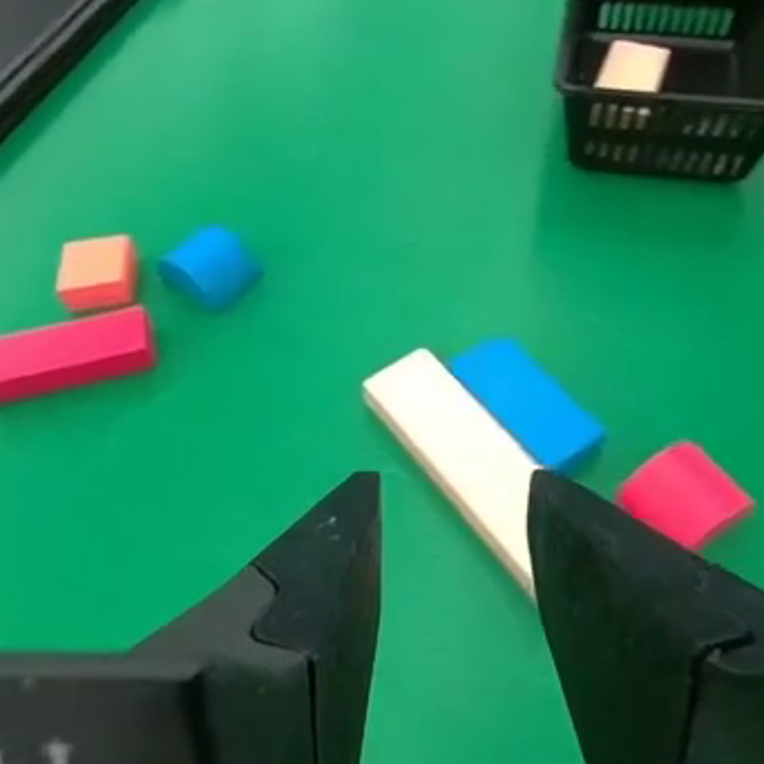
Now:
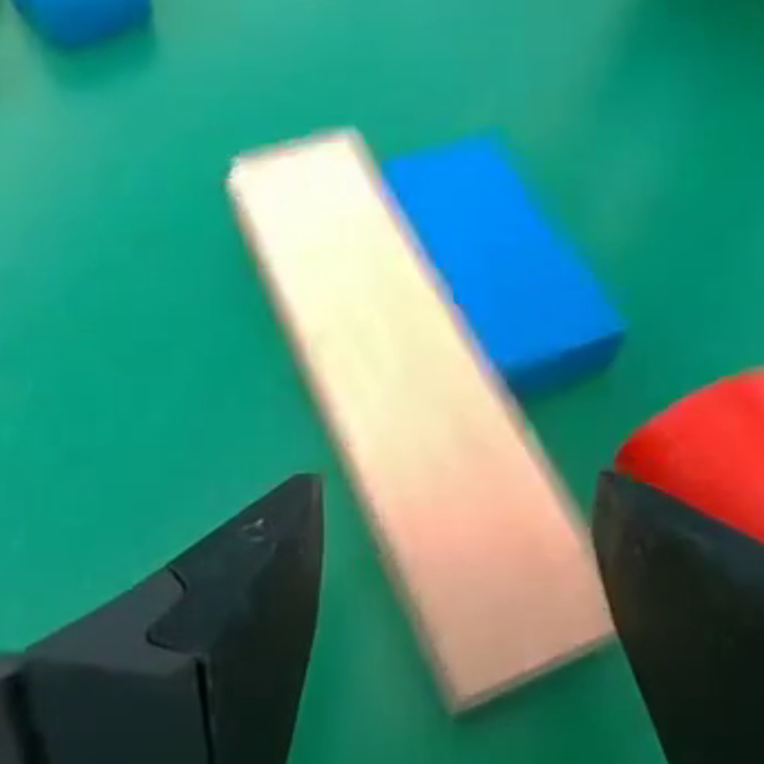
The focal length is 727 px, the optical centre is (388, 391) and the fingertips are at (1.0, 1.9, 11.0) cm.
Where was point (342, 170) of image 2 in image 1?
[426, 368]
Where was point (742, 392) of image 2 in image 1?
[666, 457]
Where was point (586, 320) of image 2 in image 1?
[582, 431]
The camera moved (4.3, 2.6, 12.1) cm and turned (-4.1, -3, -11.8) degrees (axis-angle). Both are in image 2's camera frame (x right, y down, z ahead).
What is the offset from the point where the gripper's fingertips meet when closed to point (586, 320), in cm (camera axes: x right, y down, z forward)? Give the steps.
Match in image 1: (582, 431)
Lens distortion: small
Without the rotation = (582, 431) rotated by (4.1, 3, 11.8) degrees = (615, 423)
Disparity in y = 423 - 320 = 103 px
Pixels from centre = 423 - 391 = 32 px
Depth = (focal length * move down - pixels from centre * move ahead) / disparity = (727 * 2.6 - 32 * 12.1) / 103 = (1890.2 - 387.2) / 103 = 1503 / 103 = 14.6 cm
Right of the camera = (x - centre x) * depth / focal length = (586 - 388) * 14.6 / 727 = 4.0 cm
Down from the camera = (y - centre y) * depth / focal length = (320 - 391) * 14.6 / 727 = -1.4 cm
Offset = (right, down, depth) - fingertips = (4.0, -1.4, 14.6) - (1.0, 1.9, 11.0) = (3.0, -3.3, 3.6) cm
Between the fingers? no
